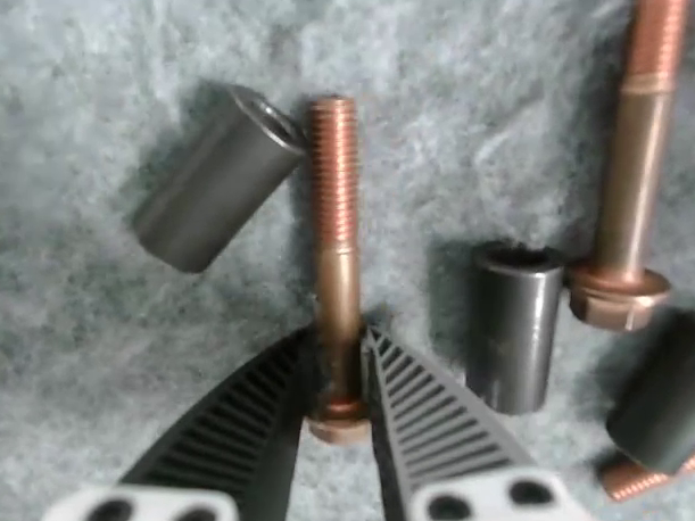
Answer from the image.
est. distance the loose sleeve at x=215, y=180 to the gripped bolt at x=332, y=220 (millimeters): 23
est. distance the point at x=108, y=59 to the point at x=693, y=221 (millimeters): 119
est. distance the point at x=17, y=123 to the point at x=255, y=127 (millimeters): 52
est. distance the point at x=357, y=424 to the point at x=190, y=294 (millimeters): 47
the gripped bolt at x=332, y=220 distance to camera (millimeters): 100
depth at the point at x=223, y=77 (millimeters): 98
